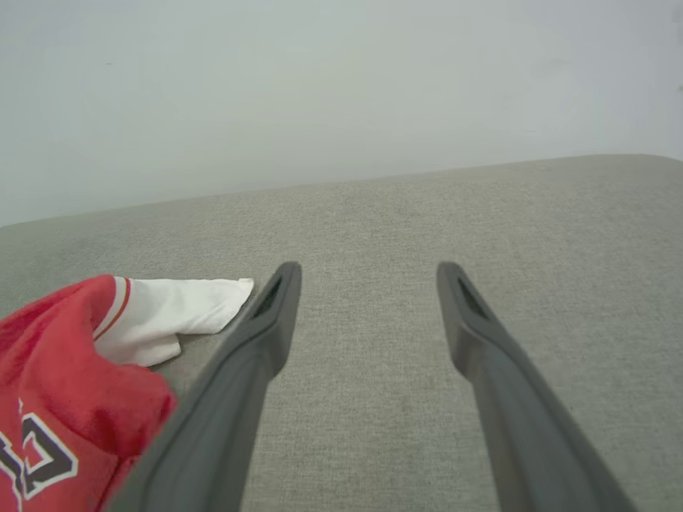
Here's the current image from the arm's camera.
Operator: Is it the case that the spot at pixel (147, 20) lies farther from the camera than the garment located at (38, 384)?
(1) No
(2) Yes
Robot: 2
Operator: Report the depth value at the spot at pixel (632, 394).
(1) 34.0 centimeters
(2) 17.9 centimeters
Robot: 2
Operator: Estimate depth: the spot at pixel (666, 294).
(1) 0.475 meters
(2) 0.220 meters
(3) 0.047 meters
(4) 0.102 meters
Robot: 2
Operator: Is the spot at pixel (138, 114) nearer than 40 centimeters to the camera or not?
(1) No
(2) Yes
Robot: 1
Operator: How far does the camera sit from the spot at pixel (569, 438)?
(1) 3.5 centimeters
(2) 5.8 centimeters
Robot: 2
